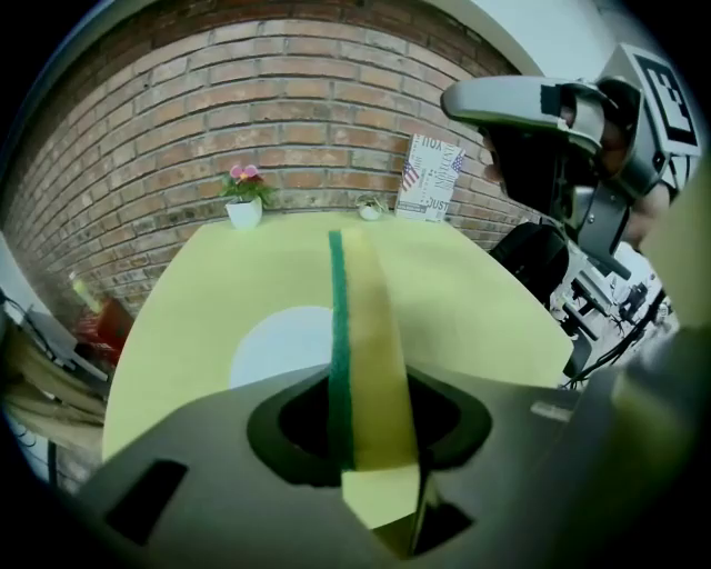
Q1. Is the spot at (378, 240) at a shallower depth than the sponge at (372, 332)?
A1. No

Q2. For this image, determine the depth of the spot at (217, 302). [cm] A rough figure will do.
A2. 20 cm

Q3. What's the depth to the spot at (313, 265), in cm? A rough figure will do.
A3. 29 cm

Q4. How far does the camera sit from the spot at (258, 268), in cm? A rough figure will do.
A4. 27 cm

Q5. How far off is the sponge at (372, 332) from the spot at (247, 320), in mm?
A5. 184 mm

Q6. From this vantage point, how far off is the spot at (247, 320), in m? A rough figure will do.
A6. 0.19 m

